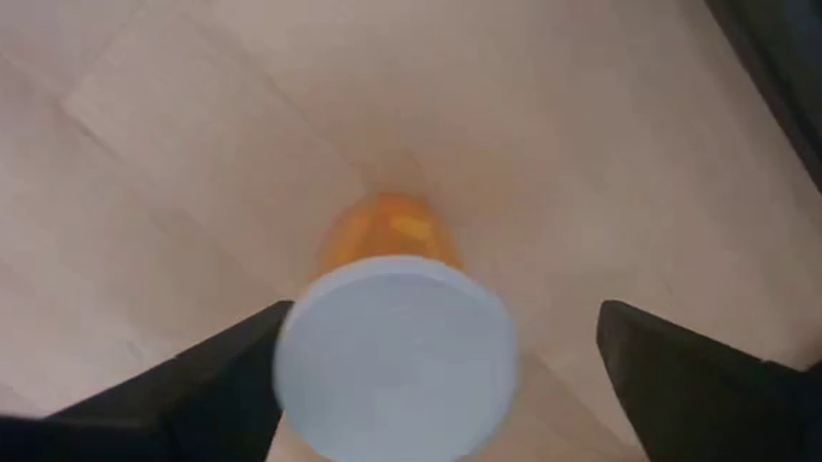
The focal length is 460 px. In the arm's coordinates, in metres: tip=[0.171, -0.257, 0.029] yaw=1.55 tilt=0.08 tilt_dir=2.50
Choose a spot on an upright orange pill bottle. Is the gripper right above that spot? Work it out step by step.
Upright orange pill bottle: at (398, 354)
Going straight down, the gripper lands at: (441, 331)
Gap right in the picture ~ -0.012 m
Gap up in the picture ~ 0.009 m, after correcting for the viewing angle (in raw pixels, the point is below the landing spot)
Picture right, in the arm's axes = (cos(yaw), sin(yaw)) = (cos(1.55), sin(1.55)) = (0.021, 1.000)
Picture up, in the arm's axes = (-sin(yaw), cos(yaw)) = (-1.000, 0.021)
Move = gap right * picture right + gap up * picture up = -0.012 * (0.021, 1.000) + 0.009 * (-1.000, 0.021) = (-0.009, -0.012) m
Goal = tip + move = (0.171, -0.257) + (-0.009, -0.012) = (0.162, -0.269) m
Length of the move = sqrt((-0.009)**2 + (-0.012)**2) = 0.015 m
Lined up (within 0.02 m)? 0.015 < 0.02, so yes
